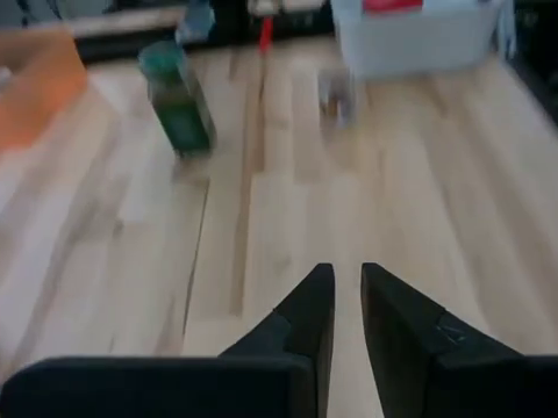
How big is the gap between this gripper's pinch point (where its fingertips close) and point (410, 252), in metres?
0.22

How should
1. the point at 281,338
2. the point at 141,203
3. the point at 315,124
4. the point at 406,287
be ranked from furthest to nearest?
the point at 315,124, the point at 141,203, the point at 406,287, the point at 281,338

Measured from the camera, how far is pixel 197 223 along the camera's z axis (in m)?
0.36

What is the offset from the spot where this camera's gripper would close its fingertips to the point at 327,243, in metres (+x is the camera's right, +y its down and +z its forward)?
(0.022, 0.010, 0.217)

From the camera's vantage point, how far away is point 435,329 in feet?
0.21

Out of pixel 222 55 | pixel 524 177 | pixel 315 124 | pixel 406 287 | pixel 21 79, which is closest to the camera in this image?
pixel 406 287

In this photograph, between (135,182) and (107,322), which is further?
(135,182)

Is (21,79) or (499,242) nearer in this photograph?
(499,242)

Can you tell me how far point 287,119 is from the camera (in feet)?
1.48

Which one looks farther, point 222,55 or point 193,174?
point 222,55

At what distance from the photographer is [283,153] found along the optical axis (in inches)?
16.18

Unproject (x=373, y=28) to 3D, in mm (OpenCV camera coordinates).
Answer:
(108, -206, 420)

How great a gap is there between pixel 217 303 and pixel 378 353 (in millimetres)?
234

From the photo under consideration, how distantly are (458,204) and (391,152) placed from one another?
9.2 cm

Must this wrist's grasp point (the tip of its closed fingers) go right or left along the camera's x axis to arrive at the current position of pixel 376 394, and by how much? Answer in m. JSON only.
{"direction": "right", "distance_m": 0.043}

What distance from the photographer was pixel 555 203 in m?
0.31

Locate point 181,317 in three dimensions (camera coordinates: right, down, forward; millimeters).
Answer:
(-76, 86, 303)

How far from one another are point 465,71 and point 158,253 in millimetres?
425

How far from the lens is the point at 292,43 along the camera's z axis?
57.3cm

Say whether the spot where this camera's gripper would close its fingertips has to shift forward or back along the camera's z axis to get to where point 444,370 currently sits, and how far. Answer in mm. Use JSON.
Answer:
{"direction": "back", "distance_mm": 55}

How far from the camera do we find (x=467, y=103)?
0.42 meters

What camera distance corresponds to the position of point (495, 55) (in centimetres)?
47.8

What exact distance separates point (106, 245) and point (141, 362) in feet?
1.18

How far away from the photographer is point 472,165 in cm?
35.7

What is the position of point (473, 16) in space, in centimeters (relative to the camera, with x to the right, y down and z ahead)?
(22.4, -22.2, 41.4)

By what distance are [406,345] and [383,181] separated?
308 millimetres

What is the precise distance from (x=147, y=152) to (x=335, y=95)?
0.735 feet
